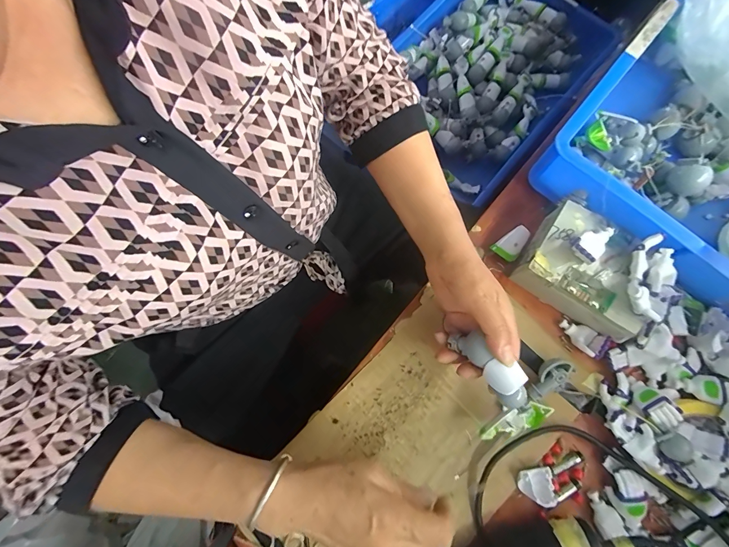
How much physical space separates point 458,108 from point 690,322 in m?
0.561

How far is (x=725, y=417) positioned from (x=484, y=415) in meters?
0.224

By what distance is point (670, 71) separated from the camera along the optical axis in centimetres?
44.2

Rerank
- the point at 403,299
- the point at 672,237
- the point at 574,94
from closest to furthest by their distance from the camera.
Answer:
1. the point at 672,237
2. the point at 574,94
3. the point at 403,299

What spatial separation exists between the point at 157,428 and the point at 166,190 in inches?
9.12

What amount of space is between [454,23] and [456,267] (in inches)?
27.74

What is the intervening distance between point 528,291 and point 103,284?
39.0 centimetres

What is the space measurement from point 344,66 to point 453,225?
0.173m

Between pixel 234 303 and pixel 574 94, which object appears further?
pixel 574 94

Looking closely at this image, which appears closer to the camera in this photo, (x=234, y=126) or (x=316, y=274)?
(x=234, y=126)

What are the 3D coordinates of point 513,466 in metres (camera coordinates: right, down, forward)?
(0.152, 0.196, 0.343)

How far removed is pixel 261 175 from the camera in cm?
21.9

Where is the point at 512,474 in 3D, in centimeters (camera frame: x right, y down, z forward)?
(14.9, 20.3, 34.1)

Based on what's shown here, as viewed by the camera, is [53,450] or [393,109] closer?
[53,450]

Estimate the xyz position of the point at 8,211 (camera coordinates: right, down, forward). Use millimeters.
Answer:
(-147, -26, 140)

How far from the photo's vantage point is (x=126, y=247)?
0.570 ft

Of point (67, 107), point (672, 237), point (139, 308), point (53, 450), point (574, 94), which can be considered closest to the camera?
point (67, 107)

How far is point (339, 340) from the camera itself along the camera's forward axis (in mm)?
900

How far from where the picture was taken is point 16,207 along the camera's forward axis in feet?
0.462

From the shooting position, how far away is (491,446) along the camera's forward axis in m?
0.346

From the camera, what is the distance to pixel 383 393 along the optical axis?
365 mm

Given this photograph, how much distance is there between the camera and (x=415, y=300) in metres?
0.389

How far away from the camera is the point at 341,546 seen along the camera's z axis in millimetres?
249
